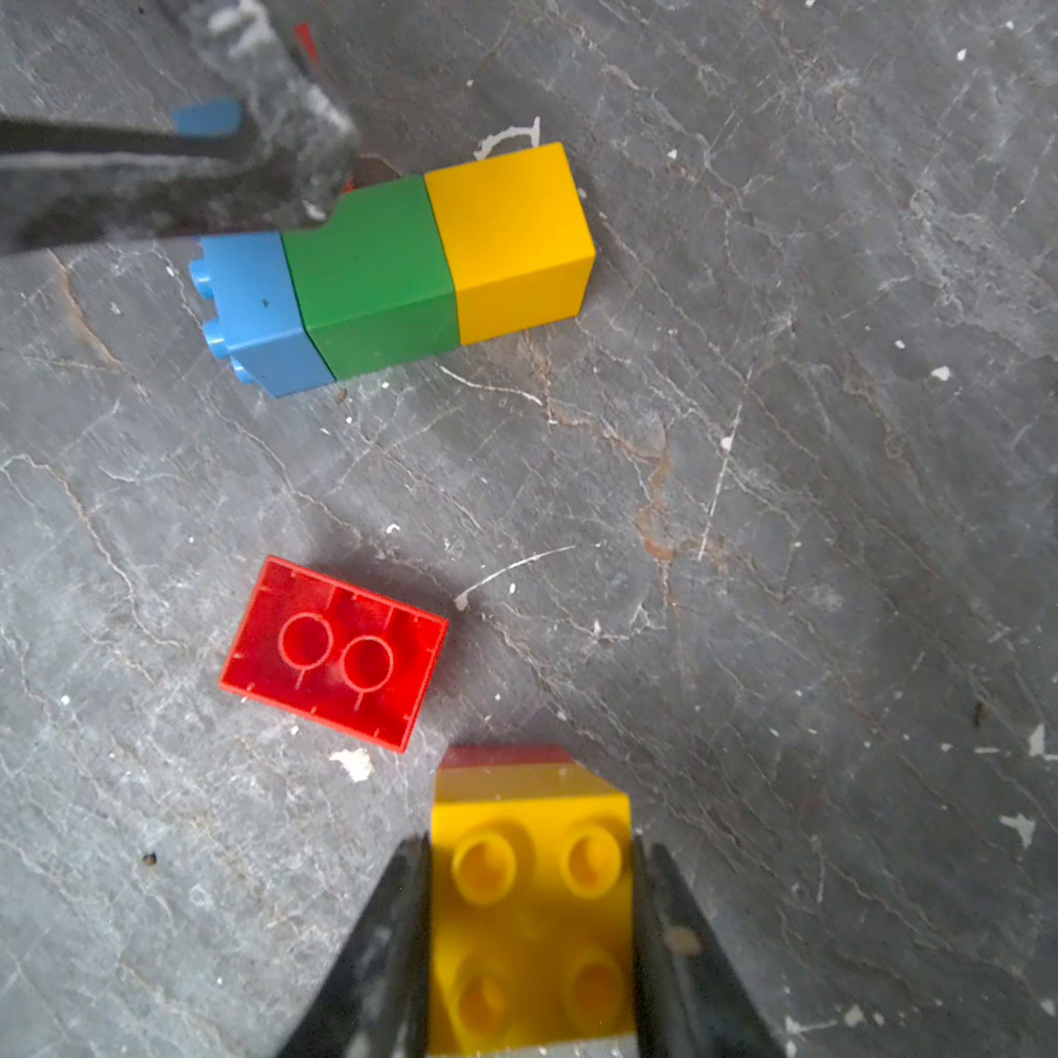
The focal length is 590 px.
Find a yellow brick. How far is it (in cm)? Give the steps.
Pixel: (505, 204)
Endpoints: (447, 258), (586, 225)
Size in pixels = √((586 - 447)² + (258 - 225)²) = 143 px
Real size ≈ 3.7 cm
Depth = focal length · real size / size in pixels = 590 · 3.7 / 143 = 15.3 cm
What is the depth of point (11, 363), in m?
0.170
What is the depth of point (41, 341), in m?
0.171
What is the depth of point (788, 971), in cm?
16.6
